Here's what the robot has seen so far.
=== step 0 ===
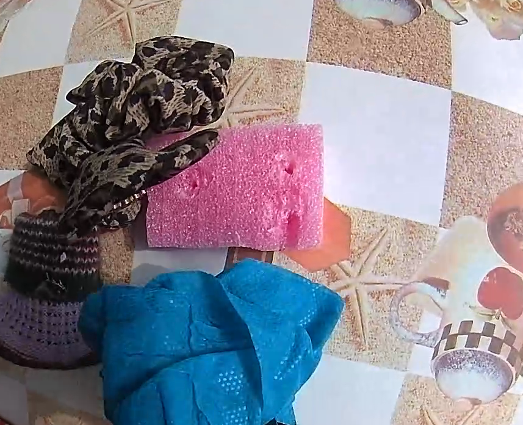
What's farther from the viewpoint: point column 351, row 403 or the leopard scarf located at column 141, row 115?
Point column 351, row 403
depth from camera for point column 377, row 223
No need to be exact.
15 centimetres
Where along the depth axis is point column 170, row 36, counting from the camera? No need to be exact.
13 centimetres
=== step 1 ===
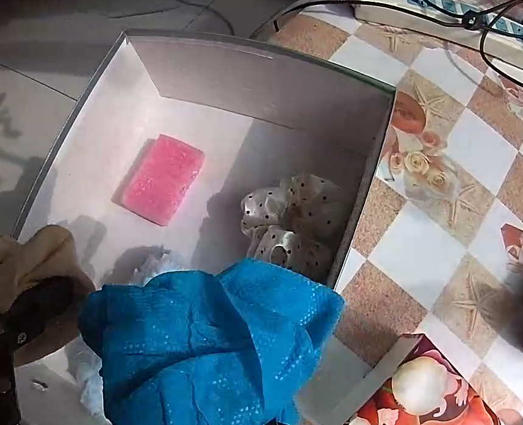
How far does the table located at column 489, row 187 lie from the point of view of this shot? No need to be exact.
30 centimetres
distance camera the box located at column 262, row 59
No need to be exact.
25 centimetres
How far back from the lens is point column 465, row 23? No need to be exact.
30 centimetres
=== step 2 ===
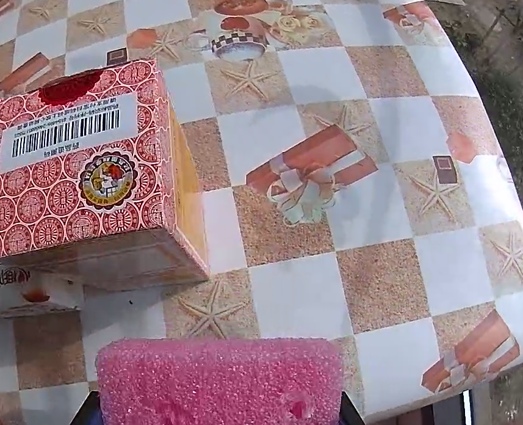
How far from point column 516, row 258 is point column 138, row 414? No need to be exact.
32 centimetres
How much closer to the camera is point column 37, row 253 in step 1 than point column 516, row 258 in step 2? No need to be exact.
14 centimetres
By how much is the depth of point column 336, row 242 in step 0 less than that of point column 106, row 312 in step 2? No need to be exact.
10 centimetres
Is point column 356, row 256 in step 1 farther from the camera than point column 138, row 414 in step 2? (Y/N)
Y
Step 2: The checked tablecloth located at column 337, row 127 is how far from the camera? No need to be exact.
31 centimetres
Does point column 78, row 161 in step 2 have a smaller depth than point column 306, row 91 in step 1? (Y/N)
Y
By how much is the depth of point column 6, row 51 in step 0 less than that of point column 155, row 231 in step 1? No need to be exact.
11 centimetres
